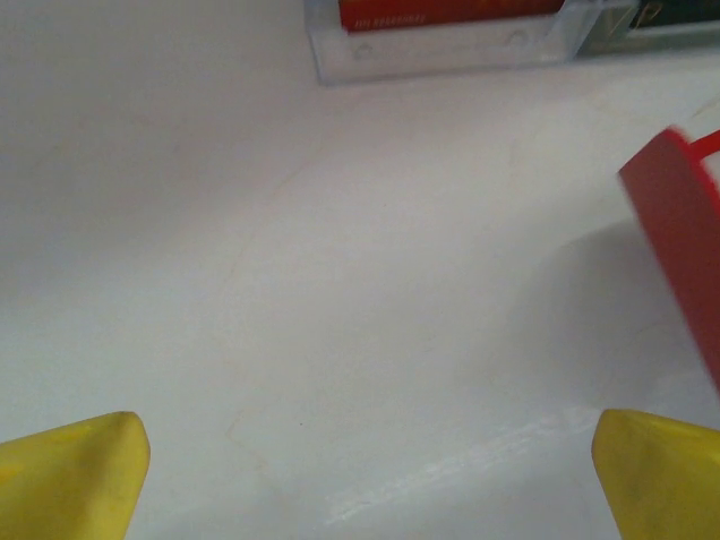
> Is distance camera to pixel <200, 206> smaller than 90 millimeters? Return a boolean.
false
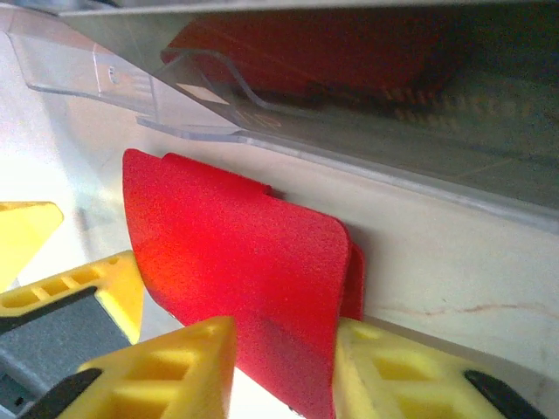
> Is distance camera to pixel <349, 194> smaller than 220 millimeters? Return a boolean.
true
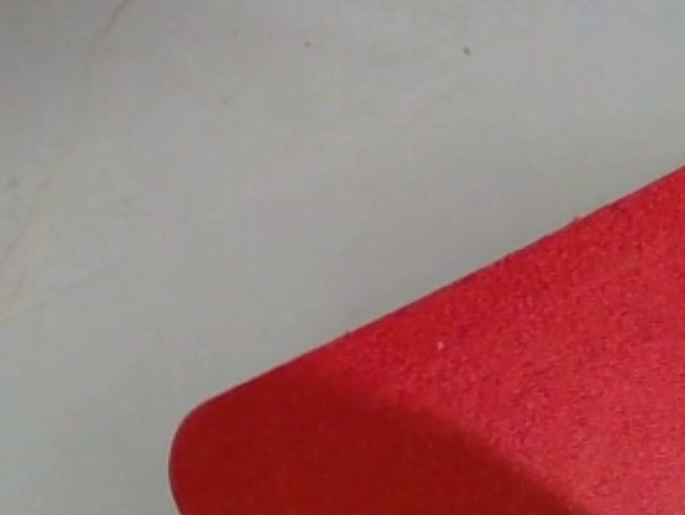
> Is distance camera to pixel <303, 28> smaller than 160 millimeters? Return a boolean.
true
